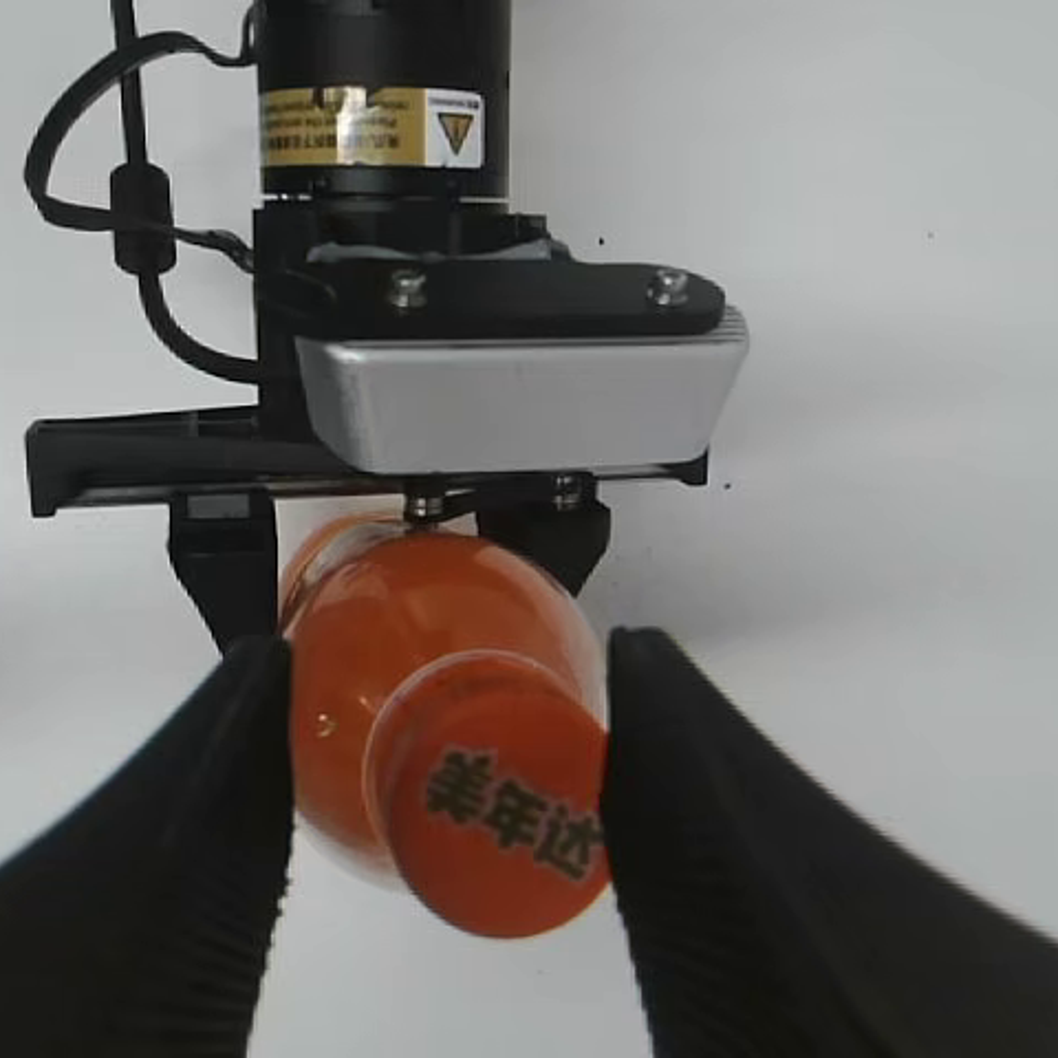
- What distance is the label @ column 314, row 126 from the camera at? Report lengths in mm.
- about 220 mm
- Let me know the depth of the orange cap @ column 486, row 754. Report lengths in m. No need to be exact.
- about 0.12 m
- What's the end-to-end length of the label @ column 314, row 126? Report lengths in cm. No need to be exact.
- about 5 cm
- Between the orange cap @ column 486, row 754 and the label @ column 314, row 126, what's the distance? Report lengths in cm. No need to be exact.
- about 15 cm
